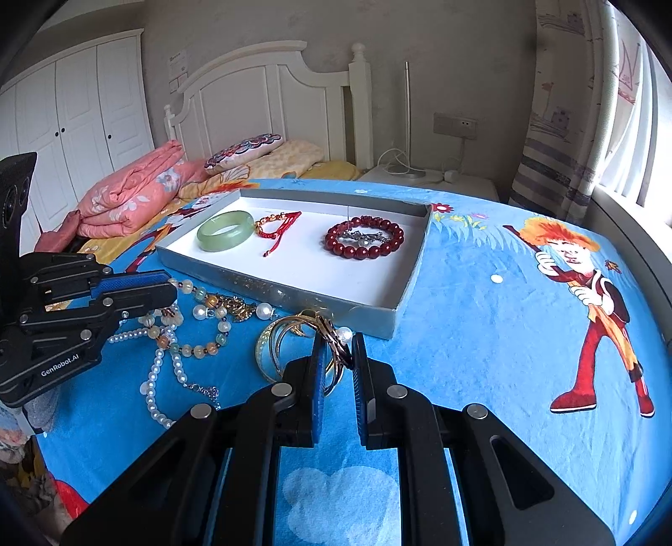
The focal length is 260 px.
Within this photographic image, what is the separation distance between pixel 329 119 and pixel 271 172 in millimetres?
397

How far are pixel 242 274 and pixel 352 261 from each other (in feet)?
0.340

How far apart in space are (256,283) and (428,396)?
150mm

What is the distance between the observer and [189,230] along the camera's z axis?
30.7 cm

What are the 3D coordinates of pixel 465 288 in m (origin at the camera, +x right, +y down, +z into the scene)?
(0.113, 0.009, 0.211)

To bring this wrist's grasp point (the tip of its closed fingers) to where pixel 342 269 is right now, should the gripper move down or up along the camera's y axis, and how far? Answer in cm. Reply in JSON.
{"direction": "up", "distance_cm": 4.5}

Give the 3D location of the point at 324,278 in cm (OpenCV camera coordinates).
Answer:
(-1.2, 0.0, 23.5)

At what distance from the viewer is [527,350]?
0.503 ft

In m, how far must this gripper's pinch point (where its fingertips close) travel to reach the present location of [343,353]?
0.016

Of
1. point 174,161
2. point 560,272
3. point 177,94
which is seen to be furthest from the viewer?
point 177,94

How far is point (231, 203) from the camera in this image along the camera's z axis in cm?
36.6

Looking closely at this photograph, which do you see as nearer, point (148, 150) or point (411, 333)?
point (411, 333)

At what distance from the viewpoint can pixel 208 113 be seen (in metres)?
1.212

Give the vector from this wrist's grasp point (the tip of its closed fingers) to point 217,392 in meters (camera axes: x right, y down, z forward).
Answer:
(-0.084, 0.043, 0.023)

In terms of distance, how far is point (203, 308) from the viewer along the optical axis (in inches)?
8.02

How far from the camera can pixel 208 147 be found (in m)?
1.381

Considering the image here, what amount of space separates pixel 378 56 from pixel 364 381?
117.0cm

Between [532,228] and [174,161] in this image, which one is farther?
[174,161]

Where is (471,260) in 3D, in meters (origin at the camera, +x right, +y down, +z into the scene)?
(0.138, -0.018, 0.242)

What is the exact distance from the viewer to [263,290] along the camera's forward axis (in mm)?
201

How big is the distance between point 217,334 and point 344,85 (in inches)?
43.19

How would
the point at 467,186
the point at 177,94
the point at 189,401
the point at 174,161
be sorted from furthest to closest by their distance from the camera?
1. the point at 177,94
2. the point at 174,161
3. the point at 467,186
4. the point at 189,401

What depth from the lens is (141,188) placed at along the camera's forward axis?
32.89 inches

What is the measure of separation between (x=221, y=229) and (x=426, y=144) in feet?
3.072

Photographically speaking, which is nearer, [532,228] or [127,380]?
[127,380]

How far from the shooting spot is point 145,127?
1491mm

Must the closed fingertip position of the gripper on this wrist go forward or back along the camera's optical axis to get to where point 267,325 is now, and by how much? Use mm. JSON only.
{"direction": "forward", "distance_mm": 68}
